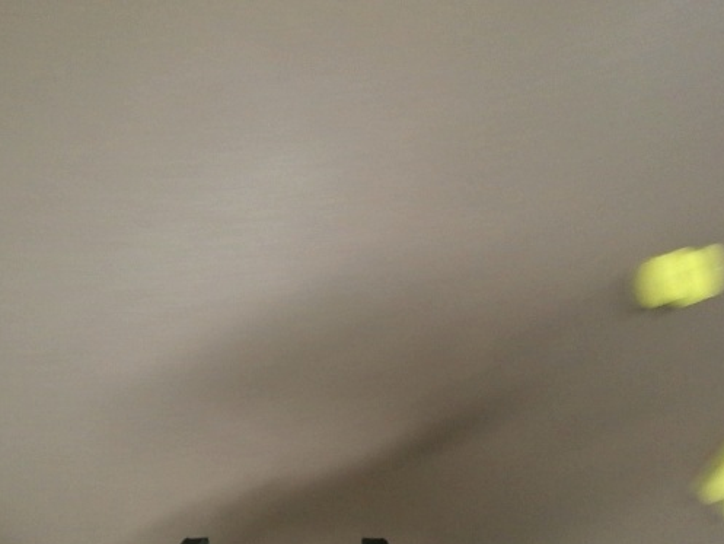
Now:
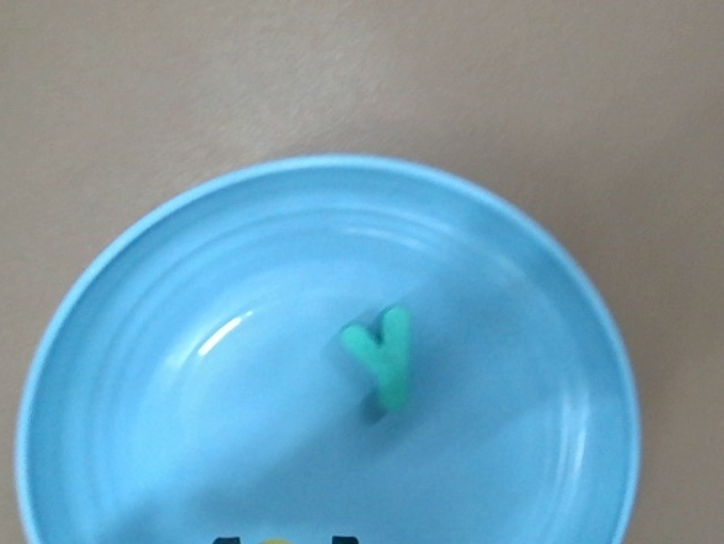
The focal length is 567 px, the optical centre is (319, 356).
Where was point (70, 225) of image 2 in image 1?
out of view
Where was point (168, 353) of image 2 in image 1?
out of view
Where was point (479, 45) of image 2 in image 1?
out of view
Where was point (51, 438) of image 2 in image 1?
out of view
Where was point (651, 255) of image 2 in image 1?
out of view
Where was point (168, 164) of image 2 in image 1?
out of view
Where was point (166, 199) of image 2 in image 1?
out of view
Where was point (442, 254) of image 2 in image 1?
out of view
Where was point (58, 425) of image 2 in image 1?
out of view
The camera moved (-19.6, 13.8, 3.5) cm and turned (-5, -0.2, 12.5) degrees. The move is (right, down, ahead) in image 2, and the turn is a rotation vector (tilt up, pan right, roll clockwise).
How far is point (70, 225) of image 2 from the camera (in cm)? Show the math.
Same point in image 1: out of view, so can't triangulate
Depth by eye ≈ 18.5 cm
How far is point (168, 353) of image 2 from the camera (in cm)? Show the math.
Same point in image 1: out of view, so can't triangulate
Depth by eye ≈ 18.6 cm
